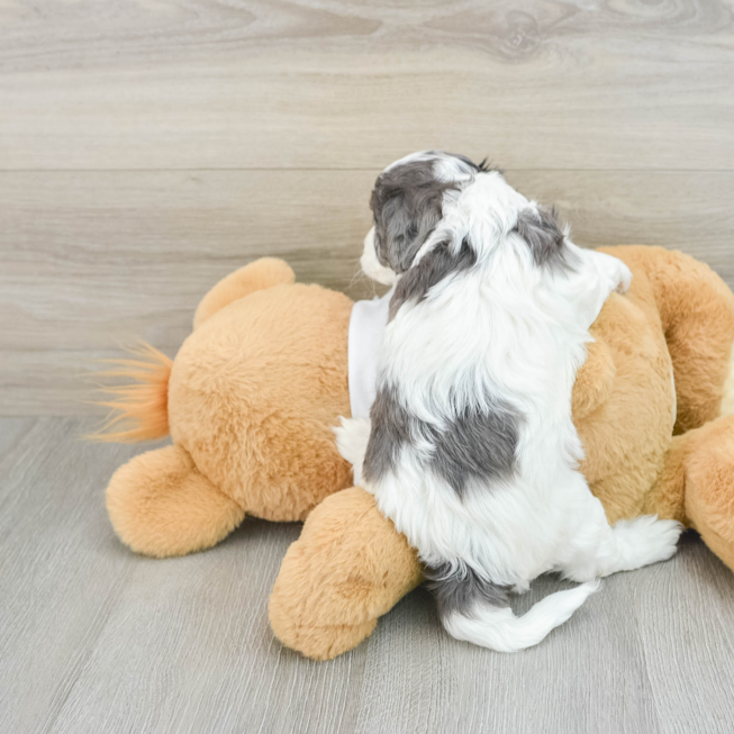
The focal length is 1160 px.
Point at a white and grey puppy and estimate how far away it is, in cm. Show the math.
Position in the image: (487, 398)
Edge pixels: (446, 155), (527, 644)
Size in the image = √((527 − 446)² + (644 − 155)²) = 496 px
Physical size ≈ 27.3 cm
Depth = focal length × physical size ÷ size in the image = 1160 × 27.3 ÷ 496 = 63.8 cm
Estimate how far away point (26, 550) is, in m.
0.747
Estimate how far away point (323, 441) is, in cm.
71.1
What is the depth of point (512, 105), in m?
0.767
